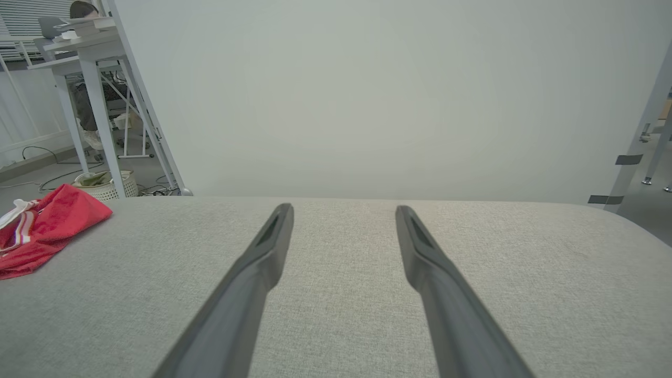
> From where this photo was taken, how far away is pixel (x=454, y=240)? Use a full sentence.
The photo places pixel (x=454, y=240) at a depth of 335 mm.
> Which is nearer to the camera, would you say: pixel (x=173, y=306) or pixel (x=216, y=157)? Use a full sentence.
Between pixel (x=173, y=306) and pixel (x=216, y=157), the one closer to the camera is pixel (x=173, y=306).
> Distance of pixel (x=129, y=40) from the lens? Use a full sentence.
The distance from the camera to pixel (x=129, y=40) is 667 mm.
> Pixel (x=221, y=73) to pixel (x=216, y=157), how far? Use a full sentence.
The estimated distance from pixel (x=216, y=157) to pixel (x=221, y=73) is 250 mm.
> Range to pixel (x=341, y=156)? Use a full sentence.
Pixel (x=341, y=156) has a depth from the camera of 656 mm.
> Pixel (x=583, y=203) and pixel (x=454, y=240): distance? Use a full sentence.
The distance of pixel (x=583, y=203) from pixel (x=454, y=240) is about 442 mm.
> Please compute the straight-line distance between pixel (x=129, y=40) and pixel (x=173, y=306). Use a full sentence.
A string stretched from pixel (x=129, y=40) to pixel (x=173, y=306) would measure 759 mm.
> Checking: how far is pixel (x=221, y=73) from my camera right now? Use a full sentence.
From the viewpoint of this photo, pixel (x=221, y=73) is 641 mm away.
